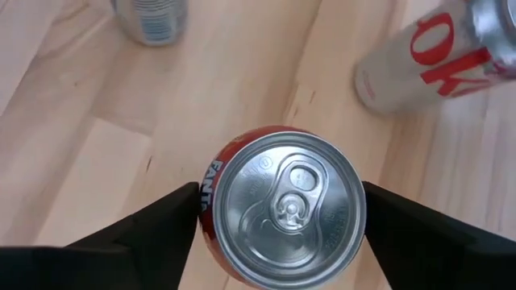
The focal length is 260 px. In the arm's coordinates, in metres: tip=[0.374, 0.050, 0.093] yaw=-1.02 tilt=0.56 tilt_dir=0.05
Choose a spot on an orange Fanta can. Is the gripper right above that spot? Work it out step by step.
Orange Fanta can: pixel (281, 205)
Where the gripper would land: (281, 190)
Gap right in the image ≈ -0.008 m
Gap up in the image ≈ -0.004 m
Image right, in the arm's axes = (cos(yaw), sin(yaw)) = (cos(-1.02), sin(-1.02)) = (0.523, -0.852)
Image up, in the arm's axes = (-sin(yaw), cos(yaw)) = (0.852, 0.523)
Move = gap right × image right + gap up × image up = -0.008 × (0.523, -0.852) + (-0.004) × (0.852, 0.523) = (-0.008, 0.005) m
Target = tip + move = (0.374, 0.050) + (-0.008, 0.005) = (0.366, 0.055) m
Length of the move = √((-0.008)² + 0.005²) = 0.009 m
Lined up (within 0.02 m)? 0.009 < 0.02, so yes
